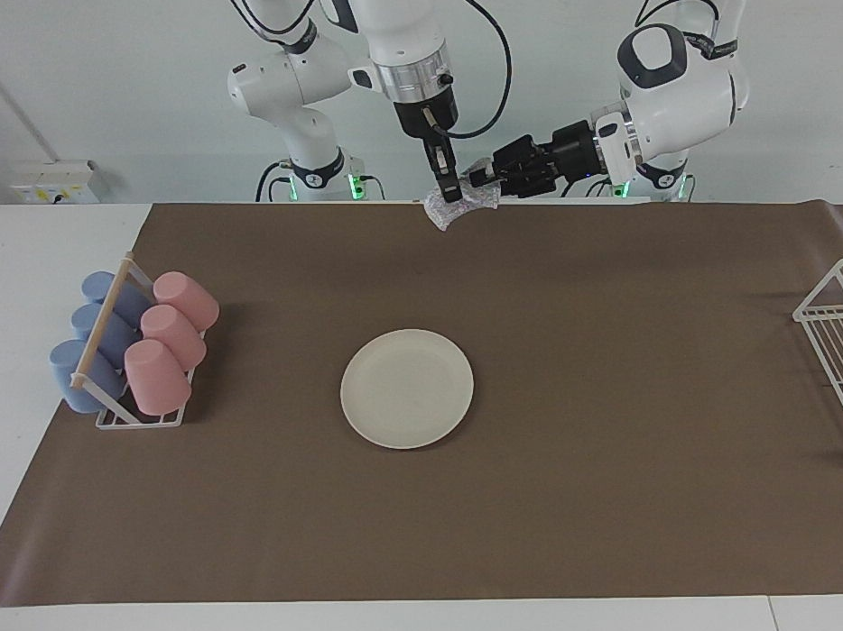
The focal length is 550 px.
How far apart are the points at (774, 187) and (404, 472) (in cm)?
187.1
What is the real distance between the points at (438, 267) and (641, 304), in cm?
41.5
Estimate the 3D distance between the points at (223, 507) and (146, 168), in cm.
152.6
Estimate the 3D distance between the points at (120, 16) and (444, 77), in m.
1.377
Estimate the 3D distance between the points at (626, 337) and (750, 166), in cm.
131.8
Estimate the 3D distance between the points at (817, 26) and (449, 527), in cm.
170.5
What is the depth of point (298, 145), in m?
1.211
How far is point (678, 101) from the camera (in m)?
0.680
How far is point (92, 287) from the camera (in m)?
0.887
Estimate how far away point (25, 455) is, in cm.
88.8
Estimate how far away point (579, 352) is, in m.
1.025
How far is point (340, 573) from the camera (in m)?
0.799
